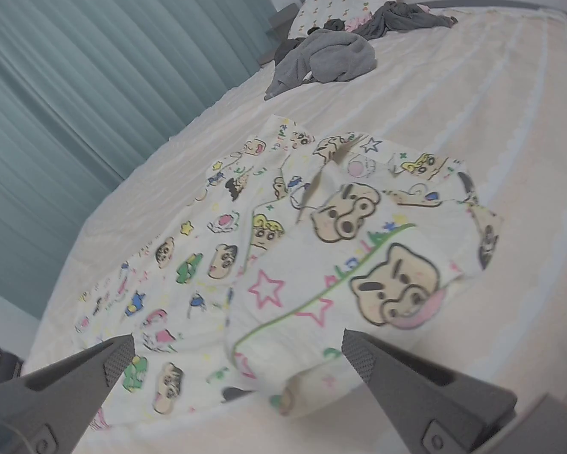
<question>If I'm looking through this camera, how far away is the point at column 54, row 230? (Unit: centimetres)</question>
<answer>Approximately 107.3 cm.</answer>
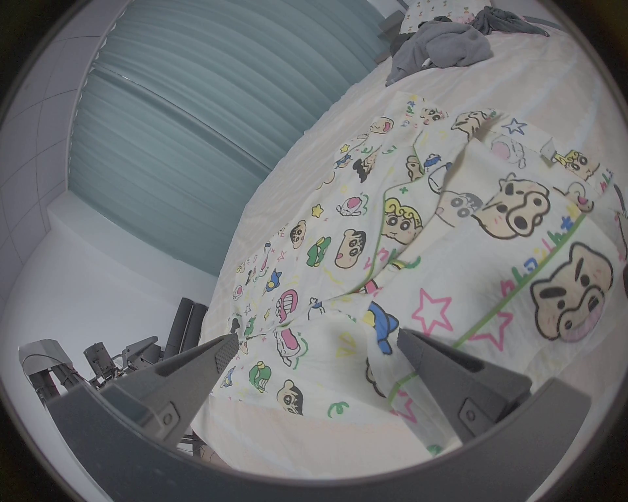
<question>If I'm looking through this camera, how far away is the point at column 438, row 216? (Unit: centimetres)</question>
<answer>Approximately 12.0 cm.</answer>
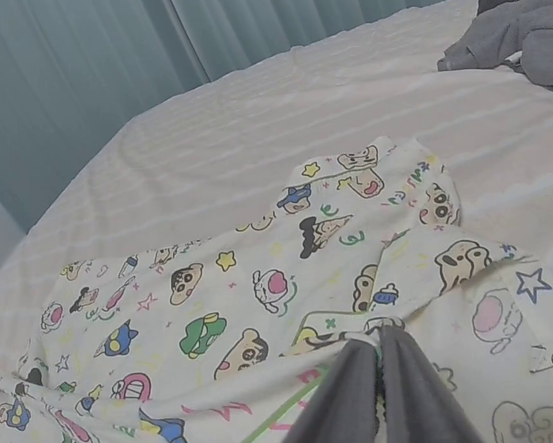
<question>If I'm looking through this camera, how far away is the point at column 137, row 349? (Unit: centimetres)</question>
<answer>Approximately 33.9 cm.</answer>
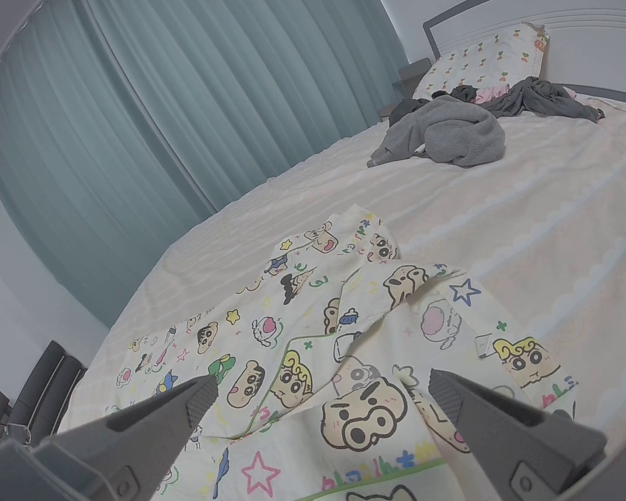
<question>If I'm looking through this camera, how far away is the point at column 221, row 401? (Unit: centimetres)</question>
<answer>Approximately 19.1 cm.</answer>
